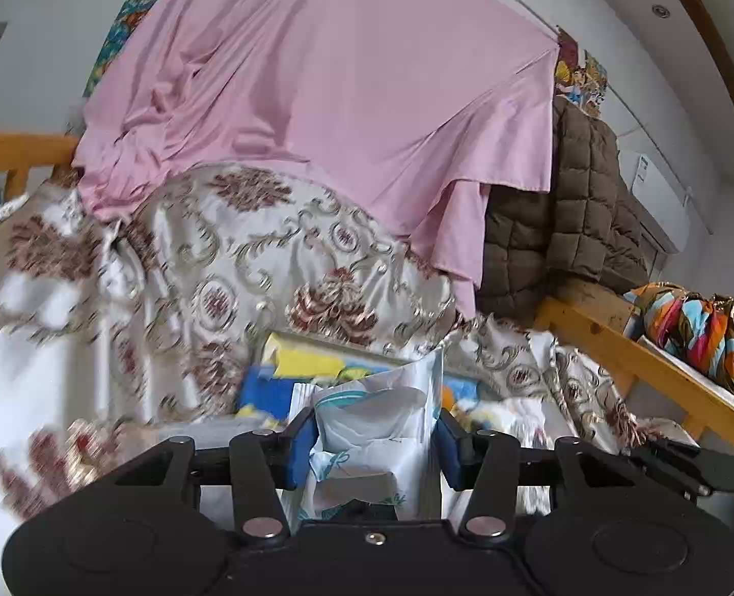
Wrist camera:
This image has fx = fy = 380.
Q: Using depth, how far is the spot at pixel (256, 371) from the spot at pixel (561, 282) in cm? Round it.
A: 76cm.
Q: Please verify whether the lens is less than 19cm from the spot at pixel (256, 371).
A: No.
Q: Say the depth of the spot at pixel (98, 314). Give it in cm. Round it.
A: 24cm.
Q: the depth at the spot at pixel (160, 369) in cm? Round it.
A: 32cm.
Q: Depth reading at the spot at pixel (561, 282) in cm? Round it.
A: 85cm.
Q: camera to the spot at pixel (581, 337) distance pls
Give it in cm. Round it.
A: 75cm.
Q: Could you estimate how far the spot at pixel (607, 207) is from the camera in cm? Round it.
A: 77cm.
